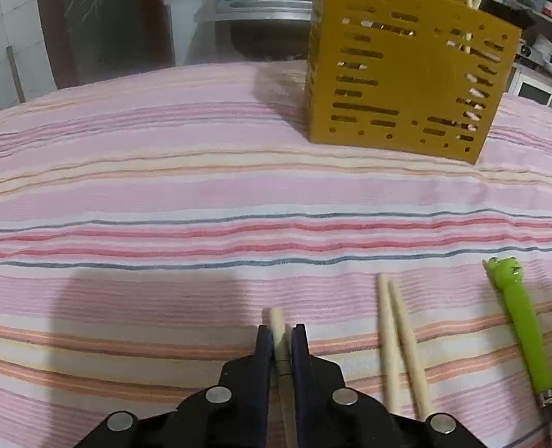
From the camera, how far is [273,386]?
10.7 centimetres

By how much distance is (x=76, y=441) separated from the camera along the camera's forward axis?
0.280 ft

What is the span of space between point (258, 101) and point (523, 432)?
0.998 ft

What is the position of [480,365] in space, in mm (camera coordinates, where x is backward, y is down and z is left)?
(-113, 63, -95)

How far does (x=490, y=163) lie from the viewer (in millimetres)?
233

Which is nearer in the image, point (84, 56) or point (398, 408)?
point (398, 408)

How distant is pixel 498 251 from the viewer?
161 millimetres

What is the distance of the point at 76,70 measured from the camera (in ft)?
4.059

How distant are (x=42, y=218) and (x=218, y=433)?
18.4 centimetres

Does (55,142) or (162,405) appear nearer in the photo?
(162,405)

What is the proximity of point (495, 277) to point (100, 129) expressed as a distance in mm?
314

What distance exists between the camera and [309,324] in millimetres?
130

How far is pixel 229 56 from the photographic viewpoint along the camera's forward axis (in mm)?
973

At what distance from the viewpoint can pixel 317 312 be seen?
0.134m

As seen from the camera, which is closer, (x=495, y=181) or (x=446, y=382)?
(x=446, y=382)

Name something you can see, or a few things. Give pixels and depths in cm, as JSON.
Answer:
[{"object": "yellow slotted utensil holder", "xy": [409, 69], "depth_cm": 18.8}, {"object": "pink striped cloth", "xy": [127, 218], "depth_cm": 16.9}, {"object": "green frog-headed utensil", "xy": [525, 326], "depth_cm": 11.9}, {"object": "pale wooden chopstick", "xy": [277, 319], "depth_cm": 12.8}]

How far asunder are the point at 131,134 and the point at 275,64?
20.3 centimetres

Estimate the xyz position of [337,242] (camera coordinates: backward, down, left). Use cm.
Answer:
(-16.2, 0.9, -3.2)
